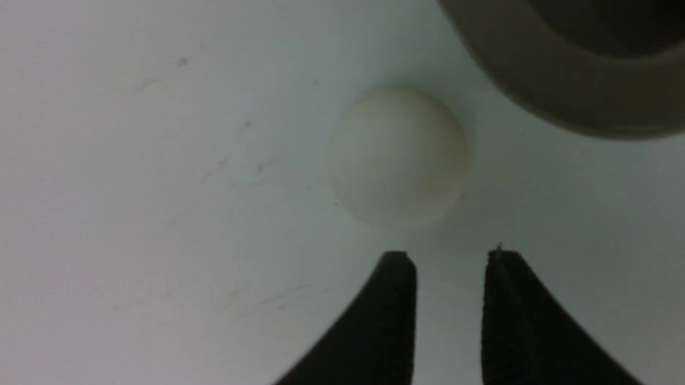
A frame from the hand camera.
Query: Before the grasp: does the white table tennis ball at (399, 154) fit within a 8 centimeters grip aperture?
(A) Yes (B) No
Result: A
